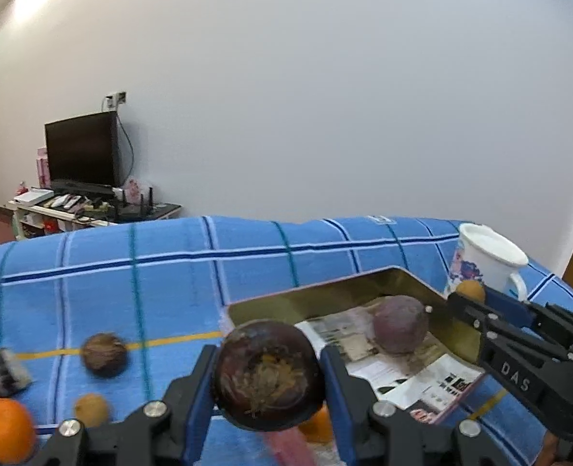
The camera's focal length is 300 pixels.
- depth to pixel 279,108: 1.22 m.
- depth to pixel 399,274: 0.30 m.
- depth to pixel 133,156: 1.51 m.
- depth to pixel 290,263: 0.30 m.
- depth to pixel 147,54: 1.28 m.
